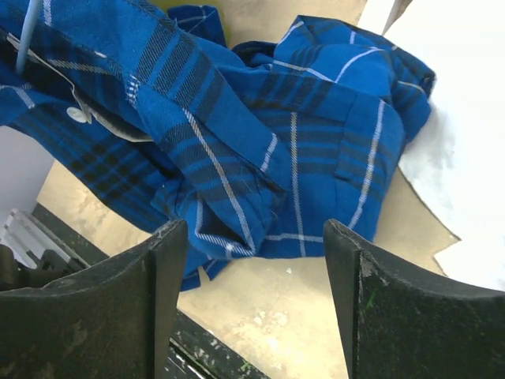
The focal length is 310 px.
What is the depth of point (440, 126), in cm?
26.6
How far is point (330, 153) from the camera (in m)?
0.197
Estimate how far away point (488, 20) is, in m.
0.241
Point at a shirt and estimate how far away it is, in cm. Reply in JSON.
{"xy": [300, 142], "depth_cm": 19.4}
